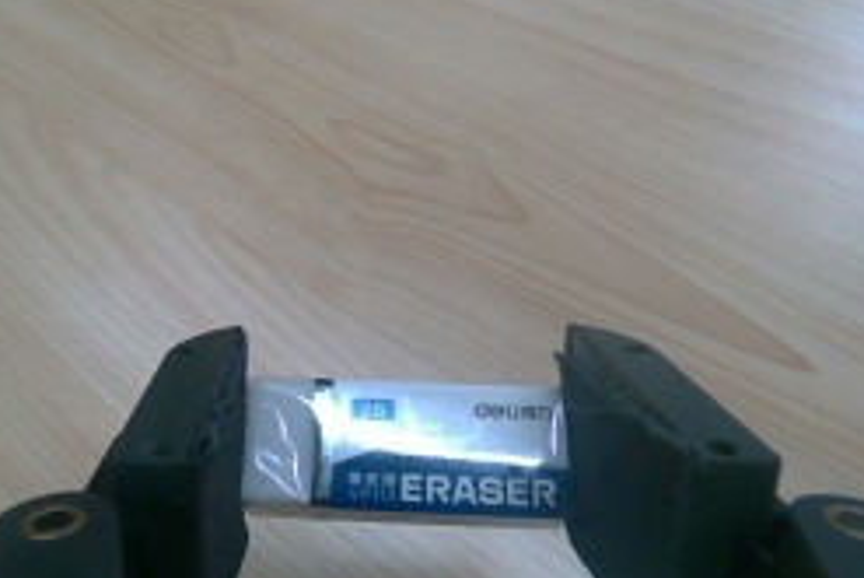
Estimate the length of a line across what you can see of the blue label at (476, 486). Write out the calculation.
True size ≈ 2.7 cm
Opposite edges: (335, 479), (572, 492)
Apparent size = √((572 − 335)² + (492 − 479)²) = 237 px
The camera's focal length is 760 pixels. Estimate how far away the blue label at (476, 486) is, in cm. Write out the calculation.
Distance = focal length × true size ÷ apparent size = 760 × 2.7 ÷ 237 = 8.7 cm
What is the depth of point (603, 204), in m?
0.193
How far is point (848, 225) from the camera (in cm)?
18.5
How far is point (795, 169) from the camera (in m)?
0.195
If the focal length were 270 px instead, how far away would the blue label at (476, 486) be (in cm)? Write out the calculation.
Distance = focal length × true size ÷ apparent size = 270 × 2.7 ÷ 237 = 3.1 cm
